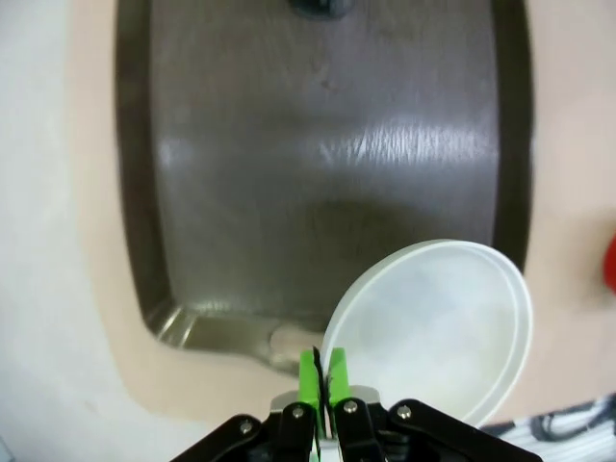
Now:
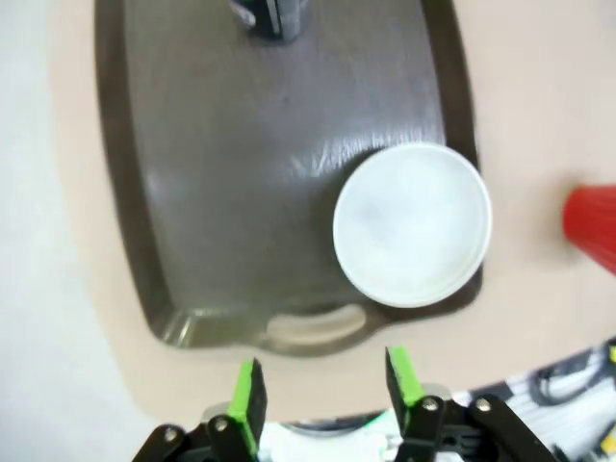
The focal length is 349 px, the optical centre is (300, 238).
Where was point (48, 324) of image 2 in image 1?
[39, 297]
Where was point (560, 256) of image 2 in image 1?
[596, 297]
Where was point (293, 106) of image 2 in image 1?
[331, 90]
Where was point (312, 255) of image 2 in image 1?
[332, 264]
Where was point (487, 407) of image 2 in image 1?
on the gripper
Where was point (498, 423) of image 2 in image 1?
on the gripper
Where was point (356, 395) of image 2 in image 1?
hidden
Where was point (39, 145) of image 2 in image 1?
[47, 105]
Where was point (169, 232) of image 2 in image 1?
[174, 217]
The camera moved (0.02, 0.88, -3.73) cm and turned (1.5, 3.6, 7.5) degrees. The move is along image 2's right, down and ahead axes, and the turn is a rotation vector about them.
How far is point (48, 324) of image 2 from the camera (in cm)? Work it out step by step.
Same point in image 1: (39, 297)
Lens distortion: too large to triangulate
Depth by eye ≈ 29.9 cm
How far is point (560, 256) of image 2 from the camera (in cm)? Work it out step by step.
Same point in image 1: (596, 297)
Lens distortion: too large to triangulate
Depth by eye ≈ 32.8 cm
